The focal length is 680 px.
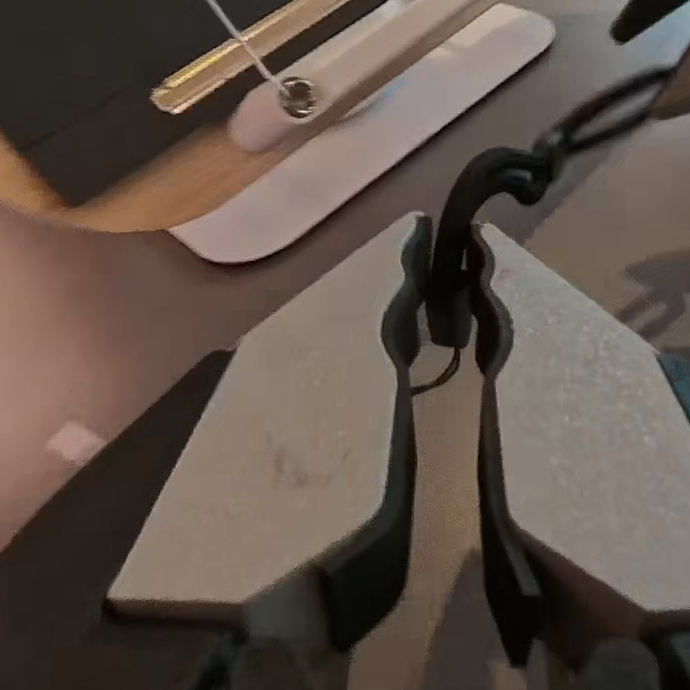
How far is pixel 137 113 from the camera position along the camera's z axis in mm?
189

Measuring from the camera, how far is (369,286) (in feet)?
0.358

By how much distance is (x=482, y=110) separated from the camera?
12.54 inches

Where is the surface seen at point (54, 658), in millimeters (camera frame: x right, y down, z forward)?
(-24, 27, 67)

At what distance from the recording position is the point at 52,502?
82mm

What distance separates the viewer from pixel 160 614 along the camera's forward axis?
0.070 metres

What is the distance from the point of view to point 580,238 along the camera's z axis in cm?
25.2

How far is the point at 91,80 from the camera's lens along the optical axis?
0.606 ft

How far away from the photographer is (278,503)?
0.078m

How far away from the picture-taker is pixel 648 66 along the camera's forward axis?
1.000 ft
